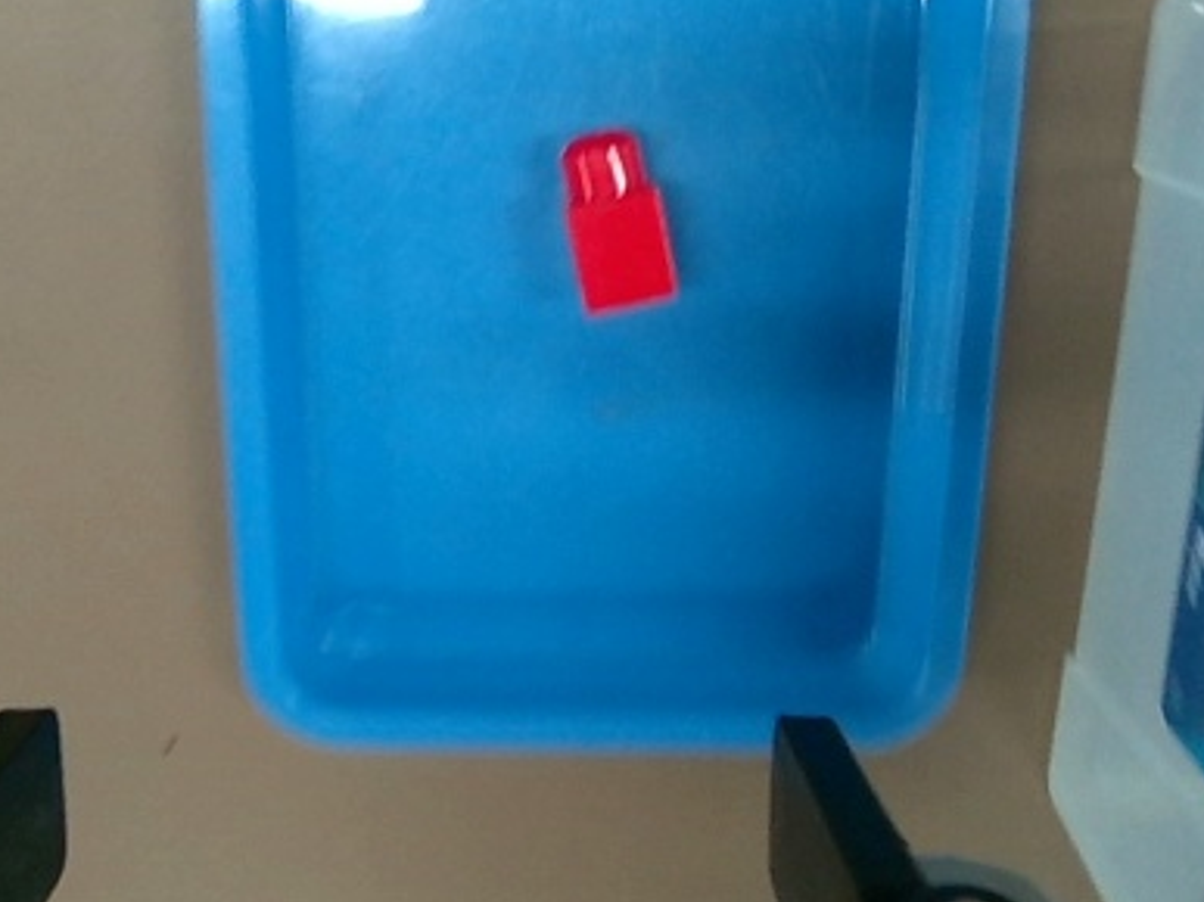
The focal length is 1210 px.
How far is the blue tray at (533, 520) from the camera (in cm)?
41.1
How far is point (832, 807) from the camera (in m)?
0.124
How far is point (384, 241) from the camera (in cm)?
42.8
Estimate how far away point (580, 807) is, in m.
0.484
